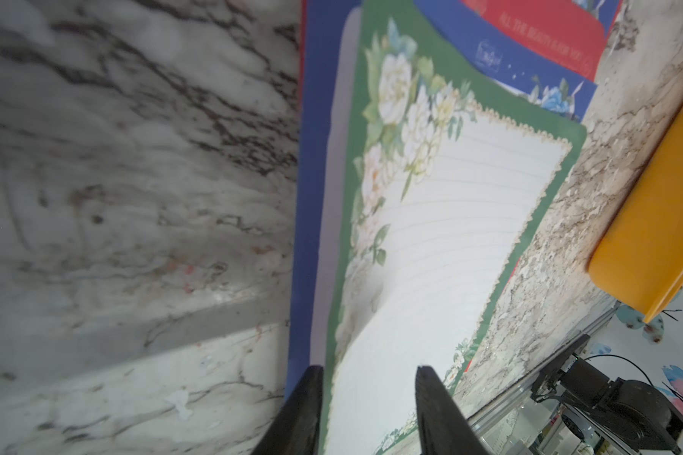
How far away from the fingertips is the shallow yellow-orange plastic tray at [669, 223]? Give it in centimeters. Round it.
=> ~35 cm
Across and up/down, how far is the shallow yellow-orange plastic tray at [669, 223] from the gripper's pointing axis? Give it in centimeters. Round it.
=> right by 31 cm; down by 2 cm
